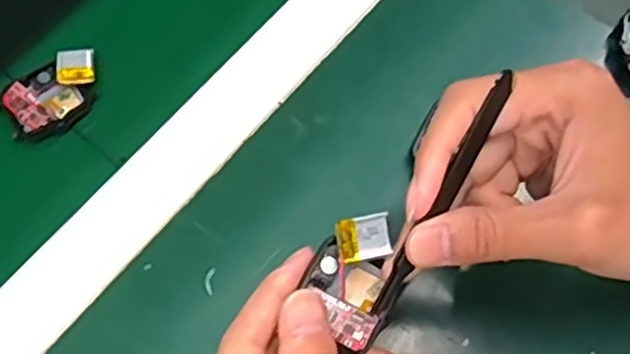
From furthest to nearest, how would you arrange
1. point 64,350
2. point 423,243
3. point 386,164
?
point 386,164
point 64,350
point 423,243

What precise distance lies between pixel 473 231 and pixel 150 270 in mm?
174

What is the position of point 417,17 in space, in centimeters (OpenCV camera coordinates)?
(6.0, -9.3, 39.9)

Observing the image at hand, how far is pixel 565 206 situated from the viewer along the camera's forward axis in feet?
0.809

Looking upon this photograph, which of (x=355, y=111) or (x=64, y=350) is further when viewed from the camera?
(x=355, y=111)

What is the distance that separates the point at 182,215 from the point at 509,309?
0.175 m

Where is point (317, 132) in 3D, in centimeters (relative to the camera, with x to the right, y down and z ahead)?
(0.1, -2.4, 37.6)

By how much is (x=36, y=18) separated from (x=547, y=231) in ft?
3.430

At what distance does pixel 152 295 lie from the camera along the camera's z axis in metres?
0.344

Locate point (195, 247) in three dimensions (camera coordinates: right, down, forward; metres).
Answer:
(-0.062, 0.036, 0.353)

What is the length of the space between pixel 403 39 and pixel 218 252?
16.2 centimetres

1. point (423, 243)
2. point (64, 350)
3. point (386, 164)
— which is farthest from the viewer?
point (386, 164)

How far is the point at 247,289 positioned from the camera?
1.130 ft

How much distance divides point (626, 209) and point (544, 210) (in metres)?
0.029

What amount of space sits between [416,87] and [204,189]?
0.430 ft

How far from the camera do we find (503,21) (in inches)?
15.58

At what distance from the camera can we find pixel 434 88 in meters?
0.384

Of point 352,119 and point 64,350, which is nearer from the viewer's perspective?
point 64,350

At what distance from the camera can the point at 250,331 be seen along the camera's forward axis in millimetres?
253

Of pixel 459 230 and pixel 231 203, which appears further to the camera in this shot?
pixel 231 203

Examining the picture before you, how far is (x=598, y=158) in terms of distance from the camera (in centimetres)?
25.3

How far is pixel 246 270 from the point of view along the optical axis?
1.142ft

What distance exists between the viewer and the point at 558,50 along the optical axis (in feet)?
1.288
